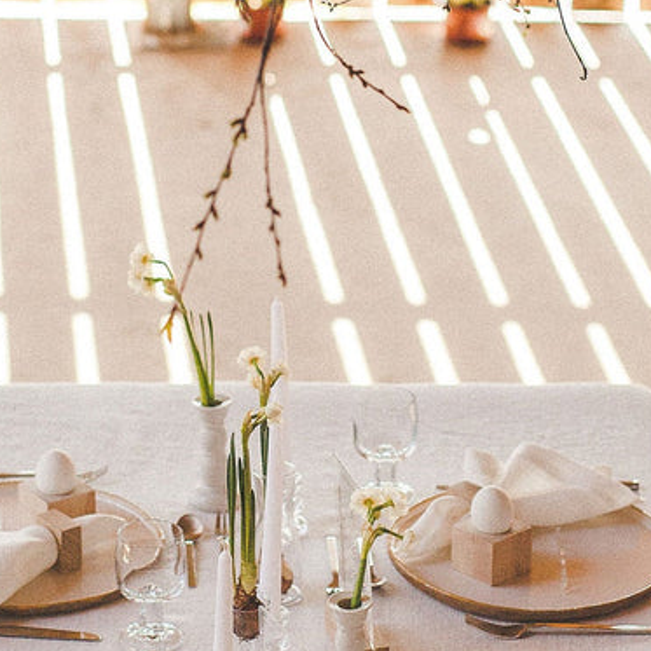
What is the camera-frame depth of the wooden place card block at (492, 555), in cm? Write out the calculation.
Opposite edges: (451, 551), (532, 551)
Physical size across the view ≈ 9.7 cm
Size in the image = 532 − 451 = 81 px
Focal length ≈ 2260 px
Distance from the camera = focal length × physical size / size in the image = 2260 × 9.7 / 81 = 270.6 cm
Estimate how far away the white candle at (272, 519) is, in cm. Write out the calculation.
Opposite edges: (272, 422), (269, 614)
Physical size across the view ≈ 21.6 cm
Size in the image = √((272 − 269)² + (614 − 422)²) = 192 px
Distance from the camera = focal length × physical size / size in the image = 2260 × 21.6 / 192 = 254.2 cm
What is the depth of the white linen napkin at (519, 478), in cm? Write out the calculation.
Opposite edges: (395, 552), (633, 488)
Physical size across the view ≈ 30.6 cm
Size in the image = √((633 − 395)² + (552 − 488)²) = 246 px
Distance from the camera = focal length × physical size / size in the image = 2260 × 30.6 / 246 = 281.1 cm
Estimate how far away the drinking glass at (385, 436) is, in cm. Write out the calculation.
Opposite edges: (385, 388), (385, 486)
Physical size across the view ≈ 12.5 cm
Size in the image = 486 − 388 = 98 px
Distance from the camera = focal length × physical size / size in the image = 2260 × 12.5 / 98 = 288.3 cm
